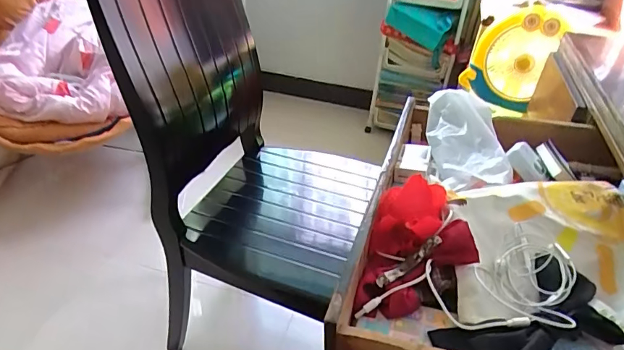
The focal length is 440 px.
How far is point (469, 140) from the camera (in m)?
0.653
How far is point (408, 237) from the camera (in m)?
0.448
